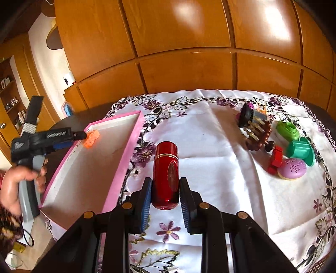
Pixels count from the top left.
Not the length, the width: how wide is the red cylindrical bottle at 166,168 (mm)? ~24 millimetres
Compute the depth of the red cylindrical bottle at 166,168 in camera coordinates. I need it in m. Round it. ~0.12 metres
